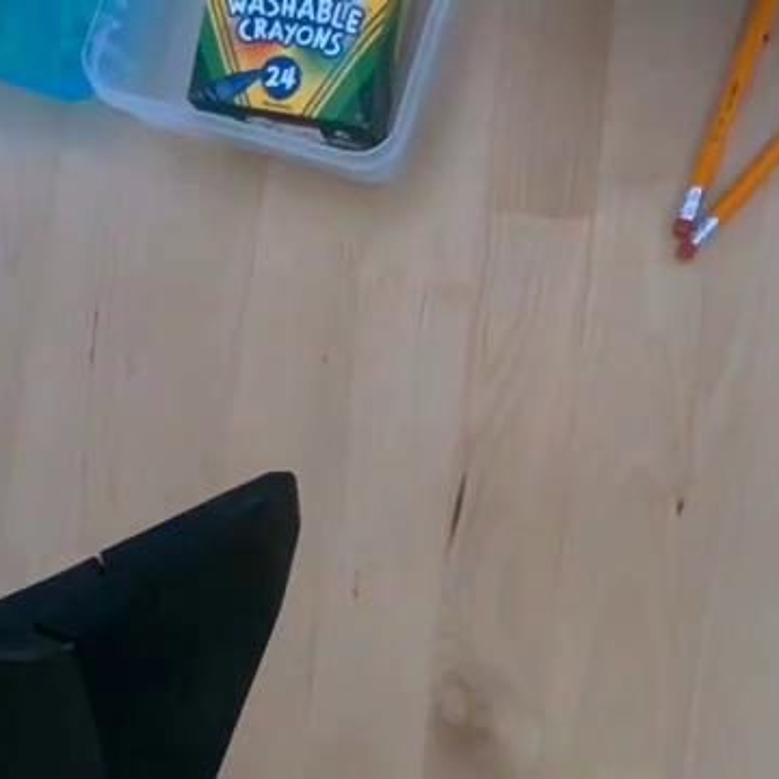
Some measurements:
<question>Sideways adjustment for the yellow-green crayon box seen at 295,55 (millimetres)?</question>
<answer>left 81 millimetres</answer>
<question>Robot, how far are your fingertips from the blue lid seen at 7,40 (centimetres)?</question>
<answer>30.8 centimetres</answer>
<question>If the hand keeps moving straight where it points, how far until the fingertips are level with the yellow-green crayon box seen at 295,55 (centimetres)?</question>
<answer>19.3 centimetres</answer>
